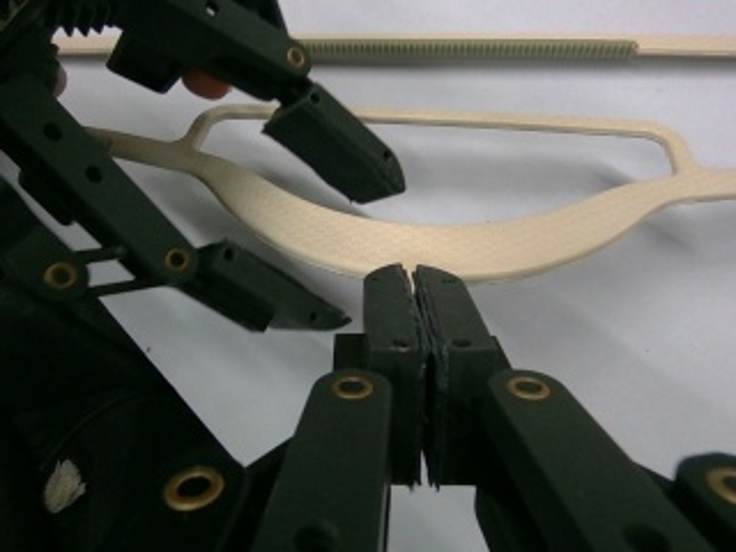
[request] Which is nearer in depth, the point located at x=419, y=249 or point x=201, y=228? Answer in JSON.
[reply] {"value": "point located at x=419, y=249"}
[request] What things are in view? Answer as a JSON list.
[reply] ["black robot gripper at the bottom", "second black gripper at the left", "curved beige piece with a thin bar", "straight beige strip with a ridged section", "white surface", "black fabric", "fingertips"]
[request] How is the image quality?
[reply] The image is fairly soft and low-resolution, with dim, even lighting.
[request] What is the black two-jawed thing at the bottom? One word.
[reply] Gripper
